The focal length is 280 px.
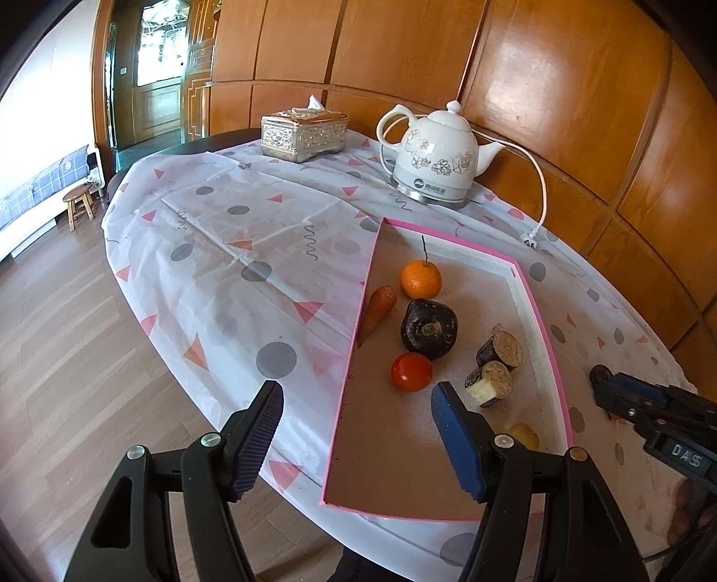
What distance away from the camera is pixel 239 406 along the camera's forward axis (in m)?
0.189

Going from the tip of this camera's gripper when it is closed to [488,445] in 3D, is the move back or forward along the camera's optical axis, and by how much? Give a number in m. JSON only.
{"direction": "back", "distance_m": 0.061}

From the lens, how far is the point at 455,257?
0.329m

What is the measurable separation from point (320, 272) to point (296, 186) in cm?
21.2

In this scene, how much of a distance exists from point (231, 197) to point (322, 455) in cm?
37.1

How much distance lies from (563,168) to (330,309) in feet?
1.751

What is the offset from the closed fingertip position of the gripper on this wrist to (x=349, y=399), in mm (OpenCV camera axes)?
(-5, 26, 56)

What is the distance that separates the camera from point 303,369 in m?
0.198

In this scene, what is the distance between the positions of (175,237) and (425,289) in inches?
11.46

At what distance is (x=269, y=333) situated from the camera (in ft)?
0.696

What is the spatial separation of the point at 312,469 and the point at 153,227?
1.147ft

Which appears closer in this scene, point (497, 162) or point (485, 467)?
point (485, 467)

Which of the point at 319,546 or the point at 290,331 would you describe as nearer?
the point at 290,331

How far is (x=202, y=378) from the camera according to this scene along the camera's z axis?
0.199 meters

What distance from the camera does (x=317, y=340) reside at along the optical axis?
216mm

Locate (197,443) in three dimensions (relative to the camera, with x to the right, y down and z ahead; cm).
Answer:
(-4.8, 4.0, 6.7)

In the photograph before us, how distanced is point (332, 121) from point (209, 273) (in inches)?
17.58

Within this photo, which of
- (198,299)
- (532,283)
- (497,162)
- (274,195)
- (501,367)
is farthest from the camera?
(497,162)

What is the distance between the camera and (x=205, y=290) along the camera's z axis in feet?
0.753

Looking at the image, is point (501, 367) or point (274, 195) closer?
point (501, 367)

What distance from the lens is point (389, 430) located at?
17.5cm

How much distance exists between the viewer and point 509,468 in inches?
2.27

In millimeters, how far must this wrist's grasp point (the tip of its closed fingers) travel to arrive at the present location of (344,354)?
82

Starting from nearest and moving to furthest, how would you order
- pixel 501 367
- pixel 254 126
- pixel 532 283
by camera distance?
pixel 501 367
pixel 532 283
pixel 254 126

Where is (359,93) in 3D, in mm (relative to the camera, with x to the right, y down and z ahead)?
(8, -564, 547)

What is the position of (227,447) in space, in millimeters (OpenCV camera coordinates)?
(-38, 40, 68)

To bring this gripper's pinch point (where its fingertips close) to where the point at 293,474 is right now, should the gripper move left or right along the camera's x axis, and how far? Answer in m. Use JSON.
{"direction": "left", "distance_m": 0.044}
